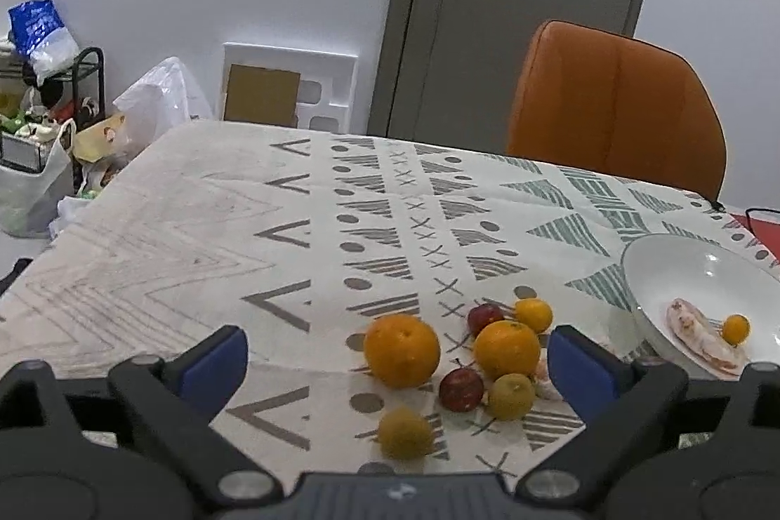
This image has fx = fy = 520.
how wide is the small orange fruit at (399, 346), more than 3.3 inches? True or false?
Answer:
False
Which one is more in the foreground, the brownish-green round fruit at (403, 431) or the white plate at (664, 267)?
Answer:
brownish-green round fruit
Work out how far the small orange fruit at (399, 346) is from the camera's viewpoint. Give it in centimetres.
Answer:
27.1
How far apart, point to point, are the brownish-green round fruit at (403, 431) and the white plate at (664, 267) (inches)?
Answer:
11.4
